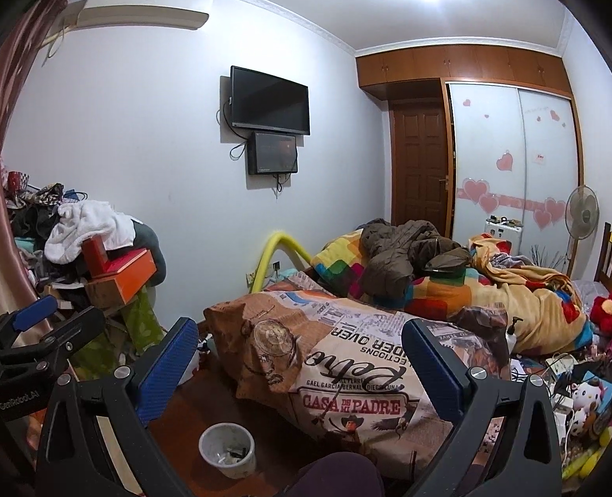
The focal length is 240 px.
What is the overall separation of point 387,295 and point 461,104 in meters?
2.234

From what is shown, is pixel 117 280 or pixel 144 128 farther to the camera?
pixel 144 128

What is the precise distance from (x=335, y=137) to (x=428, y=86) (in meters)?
1.345

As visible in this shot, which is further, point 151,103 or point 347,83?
point 347,83

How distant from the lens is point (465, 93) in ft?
5.405

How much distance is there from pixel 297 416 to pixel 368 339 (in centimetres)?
31.0

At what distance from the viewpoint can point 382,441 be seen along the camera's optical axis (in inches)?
15.86

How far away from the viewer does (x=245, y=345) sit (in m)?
0.685

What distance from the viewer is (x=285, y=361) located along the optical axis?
64.0cm

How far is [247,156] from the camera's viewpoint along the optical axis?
1491 millimetres

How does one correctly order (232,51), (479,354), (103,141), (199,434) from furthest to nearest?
1. (232,51)
2. (103,141)
3. (199,434)
4. (479,354)

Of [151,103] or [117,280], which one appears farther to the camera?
[151,103]

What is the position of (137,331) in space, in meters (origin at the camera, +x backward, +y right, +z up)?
(-0.696, -0.618, -0.303)

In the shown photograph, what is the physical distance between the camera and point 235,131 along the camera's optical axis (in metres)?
1.383

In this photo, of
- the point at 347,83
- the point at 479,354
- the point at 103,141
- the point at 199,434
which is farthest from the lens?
the point at 347,83

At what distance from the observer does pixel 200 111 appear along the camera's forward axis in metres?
1.169

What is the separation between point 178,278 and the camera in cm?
127.6

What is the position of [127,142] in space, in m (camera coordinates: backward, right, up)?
(-0.897, -0.902, 0.553)

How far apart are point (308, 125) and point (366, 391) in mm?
1817

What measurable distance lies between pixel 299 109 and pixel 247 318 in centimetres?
157.2

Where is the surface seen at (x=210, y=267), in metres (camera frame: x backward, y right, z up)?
(-1.437, -0.597, -0.116)

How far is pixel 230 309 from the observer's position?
2.623 feet

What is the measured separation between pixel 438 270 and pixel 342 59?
249.4 cm
